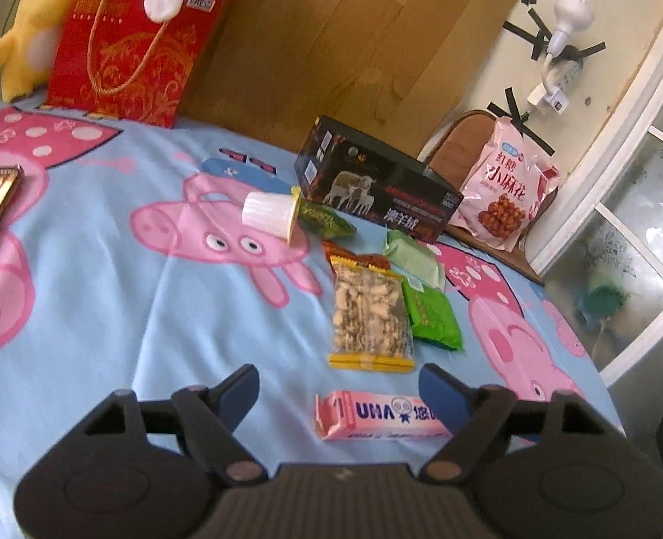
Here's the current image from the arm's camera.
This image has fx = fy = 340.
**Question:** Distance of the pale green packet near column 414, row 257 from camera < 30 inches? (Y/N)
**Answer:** Y

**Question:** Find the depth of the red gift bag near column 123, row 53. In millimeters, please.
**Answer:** About 290 millimeters from the camera.

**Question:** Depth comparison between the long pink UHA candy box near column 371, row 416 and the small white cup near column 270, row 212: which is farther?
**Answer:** The small white cup lies farther out.

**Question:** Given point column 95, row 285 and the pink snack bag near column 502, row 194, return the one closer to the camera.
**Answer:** Point column 95, row 285 is nearer.

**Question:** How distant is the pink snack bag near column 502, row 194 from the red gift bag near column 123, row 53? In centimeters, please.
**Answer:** Close to 63.5 centimeters.

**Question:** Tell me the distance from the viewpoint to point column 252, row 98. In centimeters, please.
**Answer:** Around 47.7 centimeters.

